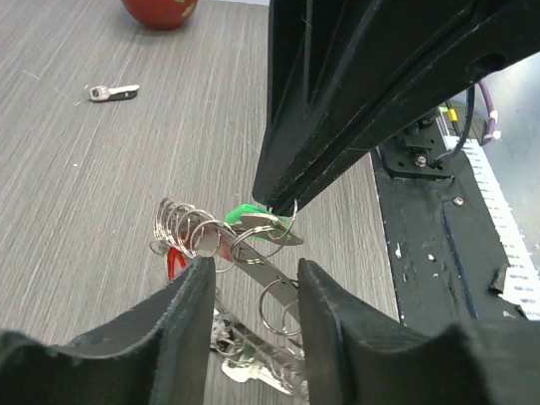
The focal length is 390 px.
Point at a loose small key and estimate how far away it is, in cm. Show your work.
Location: (109, 93)
Edge pixels: (88, 94), (137, 92)
Size in the image = √((137 - 88)² + (94 - 92)²) = 49 px
Actual size ≈ 5.2 cm
Distance from the camera = focal length × actual size / size in the image = 390 × 5.2 / 49 = 41.4 cm
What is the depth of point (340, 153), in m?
0.119
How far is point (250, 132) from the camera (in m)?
0.412
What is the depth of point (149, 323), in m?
0.083
